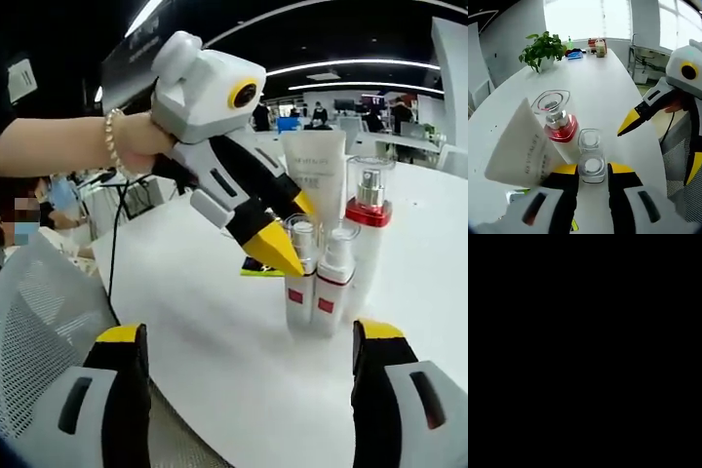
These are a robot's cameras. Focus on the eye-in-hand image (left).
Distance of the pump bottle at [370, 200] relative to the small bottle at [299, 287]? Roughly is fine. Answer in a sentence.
My estimate is 0.09 m.

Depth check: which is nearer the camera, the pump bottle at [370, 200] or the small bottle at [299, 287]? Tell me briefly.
Going with the pump bottle.

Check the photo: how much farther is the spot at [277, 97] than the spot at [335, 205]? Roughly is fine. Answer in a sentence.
My estimate is 4.32 m.

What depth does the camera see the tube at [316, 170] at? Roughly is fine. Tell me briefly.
About 0.16 m.

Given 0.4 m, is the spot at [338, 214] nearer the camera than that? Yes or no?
yes

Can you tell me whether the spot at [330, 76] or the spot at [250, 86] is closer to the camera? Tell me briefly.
The spot at [250, 86], it seems.

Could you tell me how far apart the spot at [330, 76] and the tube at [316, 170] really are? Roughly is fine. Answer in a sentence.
I get 5.47 m.

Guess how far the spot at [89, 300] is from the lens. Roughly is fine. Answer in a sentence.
It's 0.27 m away.

